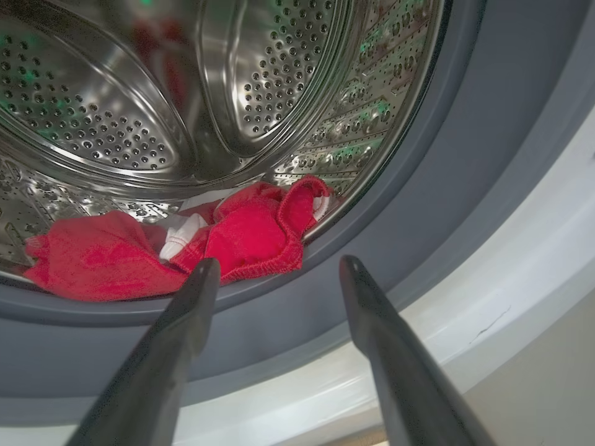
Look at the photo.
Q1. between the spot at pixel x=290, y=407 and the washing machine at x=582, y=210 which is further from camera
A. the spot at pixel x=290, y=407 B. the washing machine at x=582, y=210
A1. A

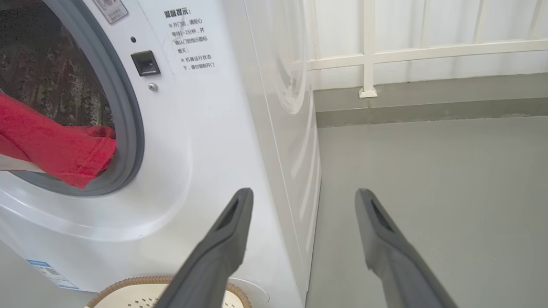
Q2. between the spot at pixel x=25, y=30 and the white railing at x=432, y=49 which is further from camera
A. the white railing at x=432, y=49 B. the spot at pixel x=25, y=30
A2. A

